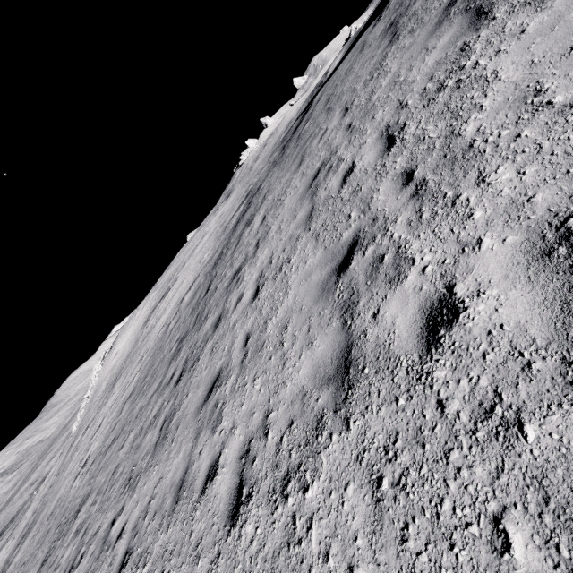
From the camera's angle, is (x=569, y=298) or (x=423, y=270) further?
(x=423, y=270)

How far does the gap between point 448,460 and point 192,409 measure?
5.79 metres

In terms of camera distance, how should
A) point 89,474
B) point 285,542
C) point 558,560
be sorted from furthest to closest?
point 89,474 > point 285,542 > point 558,560

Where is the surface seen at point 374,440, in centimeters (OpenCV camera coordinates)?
(77, 133, 249)

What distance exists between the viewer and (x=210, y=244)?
20.4 meters

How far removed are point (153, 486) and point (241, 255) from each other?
686 centimetres

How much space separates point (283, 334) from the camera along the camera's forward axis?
15.7 feet

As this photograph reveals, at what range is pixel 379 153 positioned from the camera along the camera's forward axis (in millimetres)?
5098

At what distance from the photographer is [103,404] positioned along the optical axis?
23.5m

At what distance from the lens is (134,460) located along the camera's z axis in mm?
8375

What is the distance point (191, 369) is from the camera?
27.0ft

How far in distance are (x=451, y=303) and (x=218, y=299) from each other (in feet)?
26.4

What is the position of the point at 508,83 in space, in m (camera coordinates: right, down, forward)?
(2.53, -2.31, 3.27)

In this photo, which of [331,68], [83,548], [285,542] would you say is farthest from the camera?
[331,68]

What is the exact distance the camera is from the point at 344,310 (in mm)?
3729

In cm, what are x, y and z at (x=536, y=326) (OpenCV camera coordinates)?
(169, 27, 193)

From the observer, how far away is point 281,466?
3270 millimetres

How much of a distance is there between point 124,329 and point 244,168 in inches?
1099

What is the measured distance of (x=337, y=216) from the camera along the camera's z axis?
5.28 m

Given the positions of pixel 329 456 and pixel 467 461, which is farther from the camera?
pixel 329 456

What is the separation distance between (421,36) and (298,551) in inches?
355

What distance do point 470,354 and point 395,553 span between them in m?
1.49

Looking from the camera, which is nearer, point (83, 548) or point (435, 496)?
point (435, 496)
